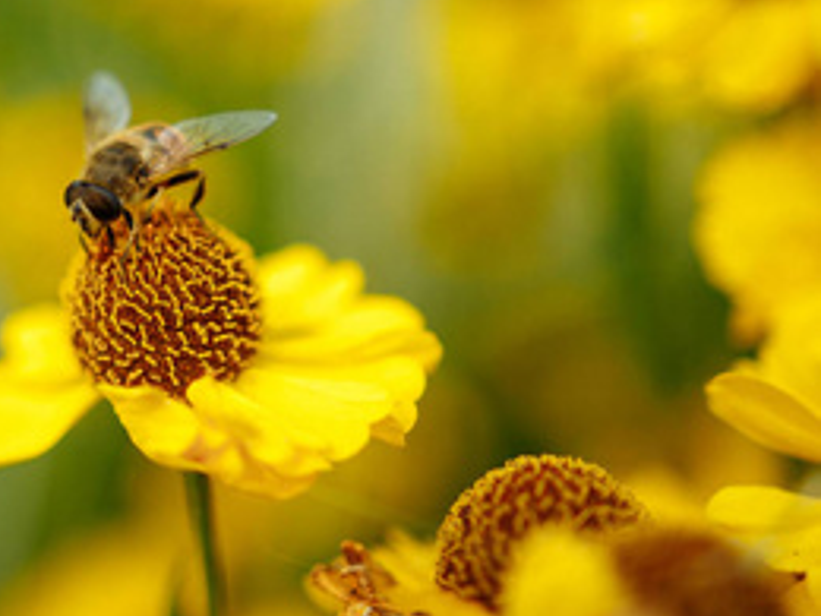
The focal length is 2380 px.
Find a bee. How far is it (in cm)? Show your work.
Pixel: (143, 156)
Opposite edges: (67, 191), (269, 112)
Span in pixels = sqrt((269 - 67)^2 + (191 - 112)^2) = 217 px
Physical span: about 1.8 cm
Distance from the camera = focal length * physical span / span in pixels = 2380 * 1.8 / 217 = 19.7 cm
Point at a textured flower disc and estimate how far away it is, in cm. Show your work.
Pixel: (519, 516)
Opposite edges: (437, 560), (611, 478)
Span in pixels = sqrt((611 - 437)^2 + (560 - 478)^2) = 192 px
Physical span: about 1.2 cm
Distance from the camera = focal length * physical span / span in pixels = 2380 * 1.2 / 192 = 14.9 cm
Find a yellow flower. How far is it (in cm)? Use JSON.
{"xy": [197, 361], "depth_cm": 18.1}
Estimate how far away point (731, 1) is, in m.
0.237
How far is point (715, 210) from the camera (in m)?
0.203
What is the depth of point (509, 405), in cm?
27.4
